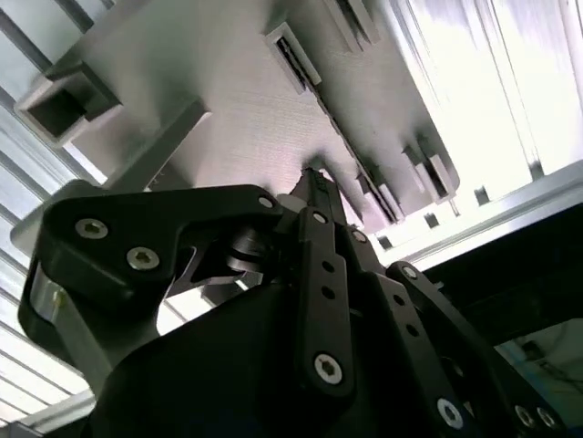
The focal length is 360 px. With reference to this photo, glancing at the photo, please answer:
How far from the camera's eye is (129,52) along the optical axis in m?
0.211

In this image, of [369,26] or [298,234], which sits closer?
[298,234]

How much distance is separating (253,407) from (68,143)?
25.4 cm

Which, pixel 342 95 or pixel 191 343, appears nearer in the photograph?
pixel 191 343

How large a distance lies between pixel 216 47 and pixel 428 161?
14.6cm

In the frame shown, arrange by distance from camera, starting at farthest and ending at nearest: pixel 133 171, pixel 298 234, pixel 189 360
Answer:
pixel 133 171, pixel 298 234, pixel 189 360

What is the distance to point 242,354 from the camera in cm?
6.9

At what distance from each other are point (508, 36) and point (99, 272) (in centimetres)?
24.4

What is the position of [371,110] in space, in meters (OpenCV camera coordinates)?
(0.051, -0.066, 0.227)

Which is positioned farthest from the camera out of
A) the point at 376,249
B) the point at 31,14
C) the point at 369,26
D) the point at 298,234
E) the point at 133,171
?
the point at 376,249

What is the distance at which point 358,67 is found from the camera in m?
0.214

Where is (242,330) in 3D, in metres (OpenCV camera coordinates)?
(-0.010, 0.024, 0.074)

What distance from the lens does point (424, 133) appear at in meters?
0.235

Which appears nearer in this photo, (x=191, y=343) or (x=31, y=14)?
(x=191, y=343)

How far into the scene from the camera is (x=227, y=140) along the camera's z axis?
238mm

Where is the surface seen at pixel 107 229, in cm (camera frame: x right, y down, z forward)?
(-4.0, 0.3, 7.8)

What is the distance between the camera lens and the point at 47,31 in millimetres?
211

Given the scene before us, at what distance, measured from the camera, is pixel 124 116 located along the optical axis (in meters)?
0.231

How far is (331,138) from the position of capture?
9.35 inches

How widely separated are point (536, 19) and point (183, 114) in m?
0.208

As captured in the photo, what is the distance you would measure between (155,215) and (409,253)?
0.247 metres

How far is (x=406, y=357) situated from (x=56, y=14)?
25.3cm

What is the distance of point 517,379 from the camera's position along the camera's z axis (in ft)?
0.300
